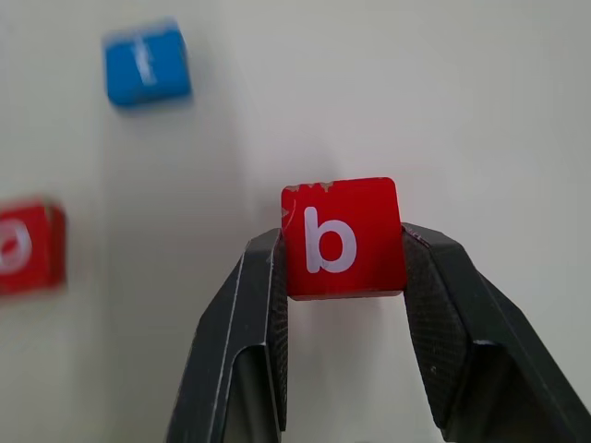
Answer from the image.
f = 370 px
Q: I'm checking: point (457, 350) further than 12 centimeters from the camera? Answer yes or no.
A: no
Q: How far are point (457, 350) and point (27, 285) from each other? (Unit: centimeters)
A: 12.7 centimeters
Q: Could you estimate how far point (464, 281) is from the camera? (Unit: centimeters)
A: 6.8 centimeters
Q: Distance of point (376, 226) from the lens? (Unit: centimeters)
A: 9.6 centimeters
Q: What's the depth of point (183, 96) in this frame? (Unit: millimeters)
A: 146 millimeters
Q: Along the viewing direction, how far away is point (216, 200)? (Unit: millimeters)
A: 134 millimeters
